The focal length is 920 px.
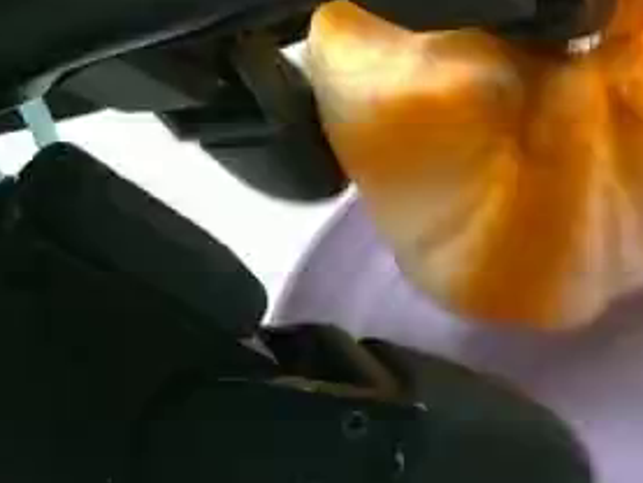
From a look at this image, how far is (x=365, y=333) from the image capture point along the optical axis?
0.743 ft

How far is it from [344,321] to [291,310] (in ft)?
0.047

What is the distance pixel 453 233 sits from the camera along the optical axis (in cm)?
16.2

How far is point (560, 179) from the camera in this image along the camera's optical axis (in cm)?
15.5

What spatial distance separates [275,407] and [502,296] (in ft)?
0.248

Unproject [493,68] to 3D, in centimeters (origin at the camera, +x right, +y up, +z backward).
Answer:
(2.9, 2.9, -14.9)

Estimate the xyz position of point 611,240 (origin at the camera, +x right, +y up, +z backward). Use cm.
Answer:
(5.2, 0.0, -16.0)

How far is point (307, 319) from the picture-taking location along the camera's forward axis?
0.731 feet

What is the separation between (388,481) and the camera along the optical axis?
0.104 meters

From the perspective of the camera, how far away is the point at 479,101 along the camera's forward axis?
0.491ft

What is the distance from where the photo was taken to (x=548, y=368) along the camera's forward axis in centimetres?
20.3

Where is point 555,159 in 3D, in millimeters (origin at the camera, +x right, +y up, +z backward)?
(40, 14, -154)

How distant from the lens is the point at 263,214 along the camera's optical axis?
31.7 cm

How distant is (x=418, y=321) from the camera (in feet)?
0.747
